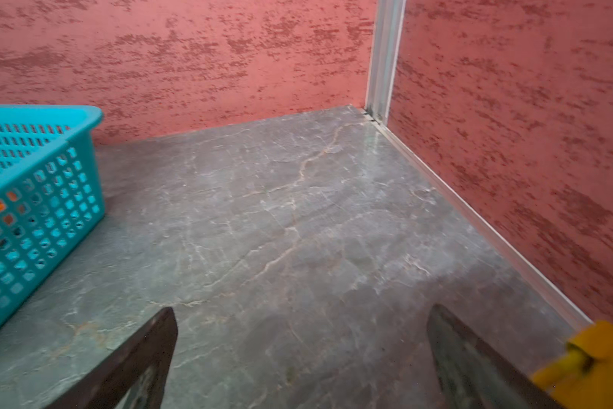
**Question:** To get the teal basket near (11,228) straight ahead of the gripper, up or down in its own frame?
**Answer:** Down.

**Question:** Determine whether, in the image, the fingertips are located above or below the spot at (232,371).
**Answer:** Above.

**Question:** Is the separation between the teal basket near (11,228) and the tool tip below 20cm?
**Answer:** No.

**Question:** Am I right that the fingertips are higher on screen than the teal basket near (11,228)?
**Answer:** No.

